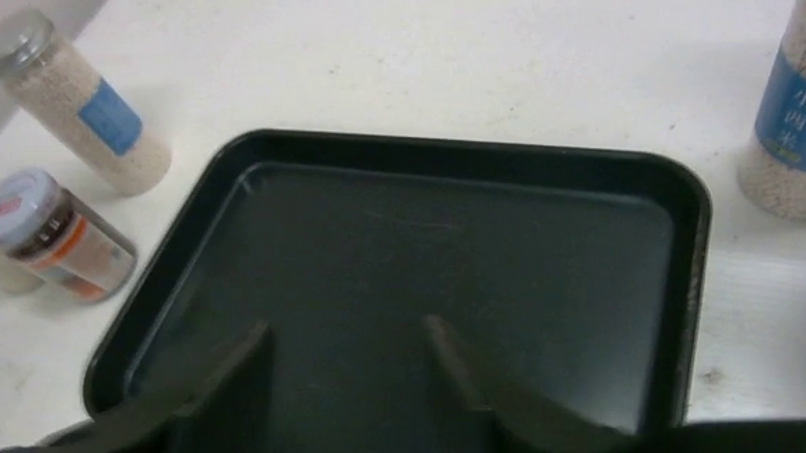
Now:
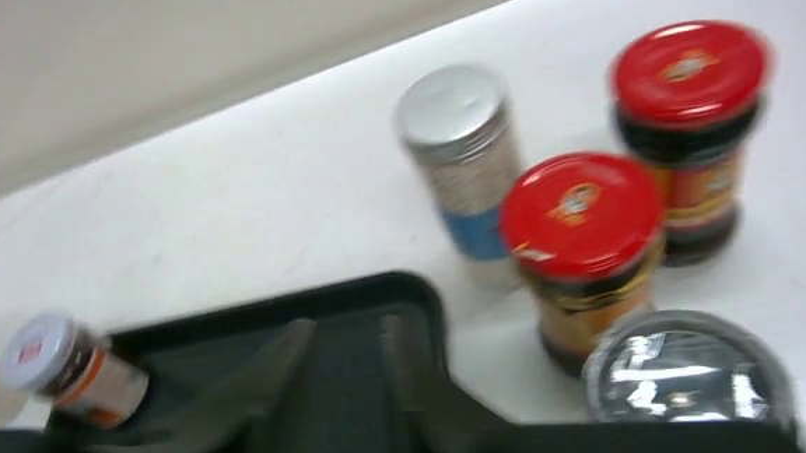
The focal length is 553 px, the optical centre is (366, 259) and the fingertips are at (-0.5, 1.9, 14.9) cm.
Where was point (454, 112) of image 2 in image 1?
out of view
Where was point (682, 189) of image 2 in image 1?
out of view
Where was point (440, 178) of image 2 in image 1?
out of view
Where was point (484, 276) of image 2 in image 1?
[786, 196]
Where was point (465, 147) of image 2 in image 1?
out of view
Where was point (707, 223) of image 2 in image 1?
out of view
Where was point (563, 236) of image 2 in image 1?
out of view
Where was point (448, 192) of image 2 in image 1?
out of view
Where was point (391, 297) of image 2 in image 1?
[633, 188]
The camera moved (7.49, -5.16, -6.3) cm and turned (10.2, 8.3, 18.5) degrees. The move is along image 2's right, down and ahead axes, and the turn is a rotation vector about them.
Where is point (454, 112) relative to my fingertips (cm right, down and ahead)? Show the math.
Same point in image 1: out of view, so can't triangulate
Depth ≈ 27.6 cm
Right of the camera = (x - centre x) * depth / focal length = (454 - 366) * 27.6 / 553 = 4.4 cm
Down from the camera = (y - centre y) * depth / focal length = (112 - 259) * 27.6 / 553 = -7.3 cm
From the fingertips = (right, down, depth) - fingertips = (4.4, -7.3, 27.6) - (-0.5, 1.9, 14.9) = (4.9, -9.2, 12.7) cm
Between the fingers? no
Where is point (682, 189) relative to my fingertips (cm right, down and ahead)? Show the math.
Same point in image 1: out of view, so can't triangulate
Depth ≈ 28.1 cm
Right of the camera ≈ 16.3 cm
Down from the camera ≈ -3.6 cm
From the fingertips = (right, down, depth) - fingertips = (16.3, -3.6, 28.1) - (-0.5, 1.9, 14.9) = (16.8, -5.5, 13.2) cm
Between the fingers? no
